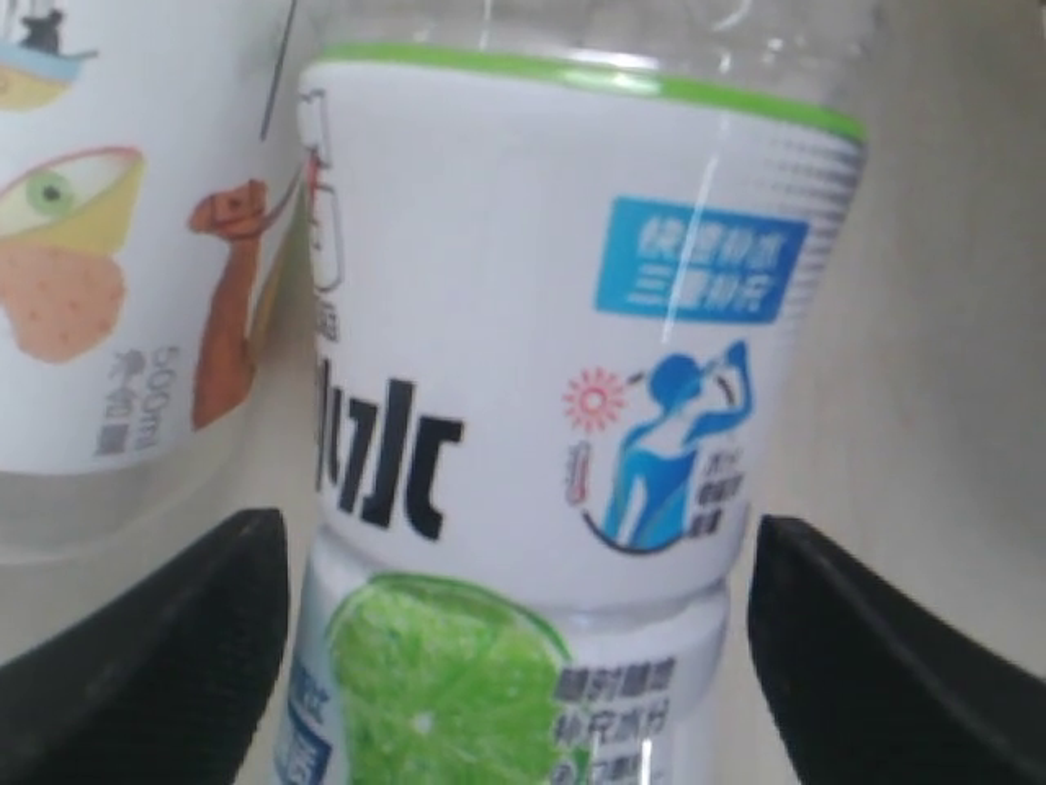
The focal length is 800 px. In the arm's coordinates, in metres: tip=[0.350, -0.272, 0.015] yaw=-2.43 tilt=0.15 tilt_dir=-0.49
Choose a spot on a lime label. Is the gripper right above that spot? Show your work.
Lime label: pixel (540, 411)
Spot straight below the gripper: (531, 570)
Gap right in the image ~ 0.002 m
Gap up in the image ~ 0.034 m
Image right, in the arm's axes = (cos(yaw), sin(yaw)) = (cos(-2.43), sin(-2.43)) = (-0.757, -0.653)
Image up, in the arm's axes = (-sin(yaw), cos(yaw)) = (0.653, -0.757)
Move = gap right * image right + gap up * image up = 0.002 * (-0.757, -0.653) + 0.034 * (0.653, -0.757) = (0.021, -0.027) m
New position = tip + move = (0.350, -0.272) + (0.021, -0.027) = (0.371, -0.299) m
Length of the move = sqrt(0.021**2 + (-0.027)**2) = 0.034 m
Lined up (within 0.02 m)? 0.034 >= 0.02, so no
